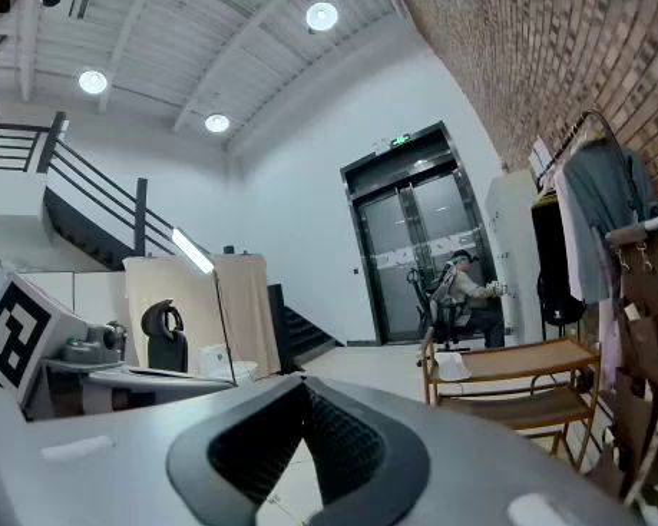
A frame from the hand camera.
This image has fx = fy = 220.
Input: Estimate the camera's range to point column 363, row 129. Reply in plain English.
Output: 3.57 m or so.
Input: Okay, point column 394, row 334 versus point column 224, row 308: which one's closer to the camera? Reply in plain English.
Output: Point column 224, row 308, I think.
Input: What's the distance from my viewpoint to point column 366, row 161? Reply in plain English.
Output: I'd estimate 3.56 m.
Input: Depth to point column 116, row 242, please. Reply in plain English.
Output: I'd say 2.20 m.
